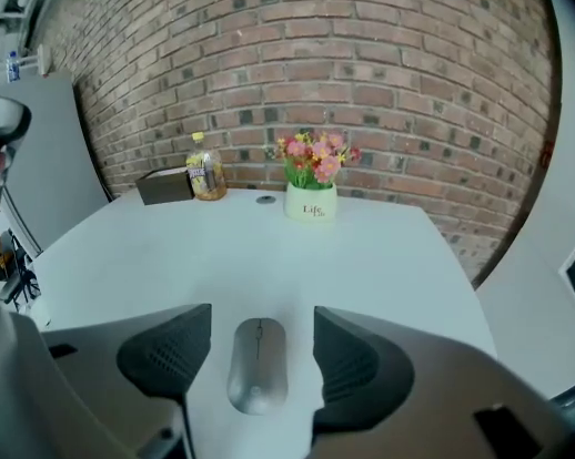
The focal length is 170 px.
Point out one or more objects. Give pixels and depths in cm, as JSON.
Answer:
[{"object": "grey computer mouse", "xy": [258, 365], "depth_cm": 14.3}]

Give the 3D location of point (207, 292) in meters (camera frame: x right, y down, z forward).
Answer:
(-0.126, 0.101, 0.238)

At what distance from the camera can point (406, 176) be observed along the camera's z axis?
46.0 cm

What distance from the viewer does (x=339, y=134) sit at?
0.43 meters

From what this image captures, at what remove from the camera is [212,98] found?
0.41 meters

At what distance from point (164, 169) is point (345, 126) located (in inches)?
25.98

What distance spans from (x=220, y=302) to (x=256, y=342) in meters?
0.09

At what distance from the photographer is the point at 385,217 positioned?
1.376 ft

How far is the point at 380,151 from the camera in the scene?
0.44 m

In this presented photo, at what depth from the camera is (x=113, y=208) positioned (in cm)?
46.8

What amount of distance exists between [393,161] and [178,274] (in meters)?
0.61

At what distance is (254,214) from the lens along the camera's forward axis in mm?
423

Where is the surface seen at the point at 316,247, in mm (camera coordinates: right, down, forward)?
(58, 36, 327)

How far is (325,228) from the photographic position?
14.86 inches

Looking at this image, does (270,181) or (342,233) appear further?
(270,181)

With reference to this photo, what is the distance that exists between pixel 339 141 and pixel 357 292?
254 millimetres

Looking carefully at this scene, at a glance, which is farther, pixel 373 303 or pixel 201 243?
pixel 201 243

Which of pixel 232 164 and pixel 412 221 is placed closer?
pixel 412 221
